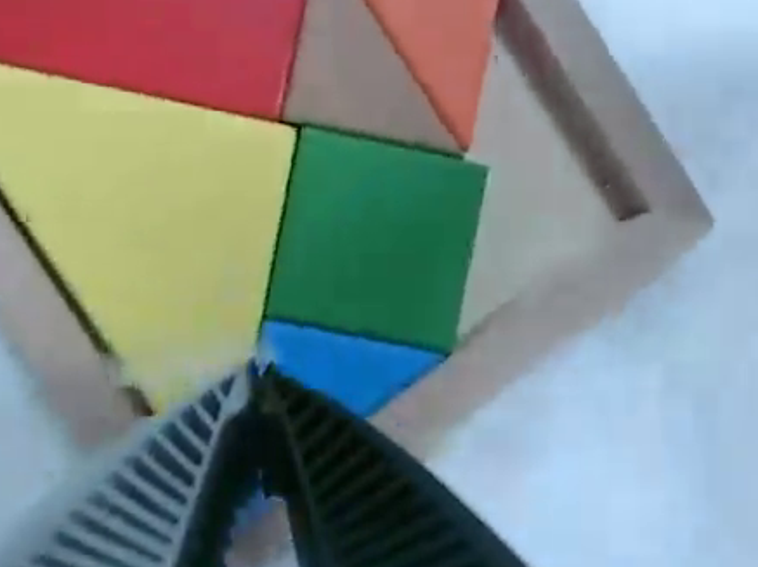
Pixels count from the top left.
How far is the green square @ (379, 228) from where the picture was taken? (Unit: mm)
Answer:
134 mm
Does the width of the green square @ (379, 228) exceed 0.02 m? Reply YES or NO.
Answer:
YES
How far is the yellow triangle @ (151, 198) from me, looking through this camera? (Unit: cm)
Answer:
13.1 cm
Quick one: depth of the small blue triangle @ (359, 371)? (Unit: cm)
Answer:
13.4 cm
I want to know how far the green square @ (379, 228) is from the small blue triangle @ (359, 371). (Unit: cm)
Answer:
2.5 cm
